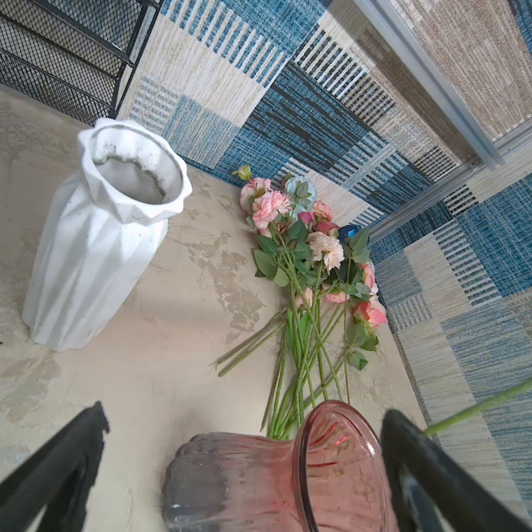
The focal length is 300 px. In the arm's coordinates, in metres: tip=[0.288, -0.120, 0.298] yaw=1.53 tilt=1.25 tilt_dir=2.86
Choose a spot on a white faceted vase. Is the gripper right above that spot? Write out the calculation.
White faceted vase: at (113, 207)
Spot straight below the gripper: (57, 496)
Gap right in the image ≈ -0.053 m (as if seen from straight overhead; perspective puts the point's pixel right of the landing spot)
Gap up in the image ≈ 0.108 m
Image right, in the arm's axes = (cos(yaw), sin(yaw)) = (cos(1.53), sin(1.53)) = (0.041, 0.999)
Image up, in the arm's axes = (-sin(yaw), cos(yaw)) = (-0.999, 0.041)
Move = gap right × image right + gap up × image up = -0.053 × (0.041, 0.999) + 0.108 × (-0.999, 0.041) = (-0.110, -0.049) m
Target = tip + move = (0.288, -0.120) + (-0.110, -0.049) = (0.178, -0.169) m
Length of the move = √((-0.110)² + (-0.049)²) = 0.120 m
Lined up (within 0.02 m)? 0.120 ≥ 0.02, so no
